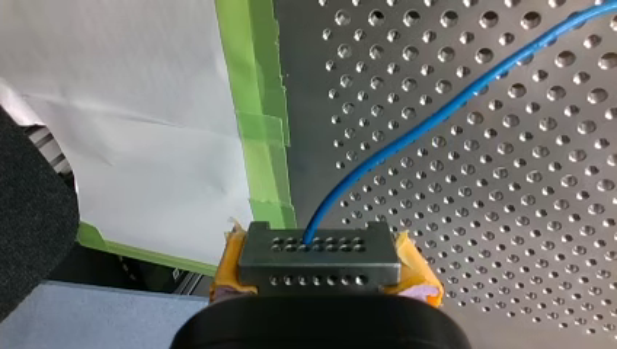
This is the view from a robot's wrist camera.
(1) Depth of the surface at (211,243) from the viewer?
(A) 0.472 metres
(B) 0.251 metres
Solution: (A)
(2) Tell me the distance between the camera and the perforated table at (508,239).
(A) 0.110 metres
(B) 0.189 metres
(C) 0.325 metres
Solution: (C)
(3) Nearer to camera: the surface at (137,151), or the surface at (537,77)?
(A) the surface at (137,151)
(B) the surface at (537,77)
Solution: (B)
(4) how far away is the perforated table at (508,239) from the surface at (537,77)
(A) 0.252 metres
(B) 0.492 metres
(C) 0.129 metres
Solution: (C)
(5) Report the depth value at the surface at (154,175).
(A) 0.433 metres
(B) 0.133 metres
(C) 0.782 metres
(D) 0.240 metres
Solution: (A)
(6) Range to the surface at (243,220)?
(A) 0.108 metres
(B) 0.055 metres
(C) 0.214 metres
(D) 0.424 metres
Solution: (D)
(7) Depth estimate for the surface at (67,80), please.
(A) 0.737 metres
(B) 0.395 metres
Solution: (B)
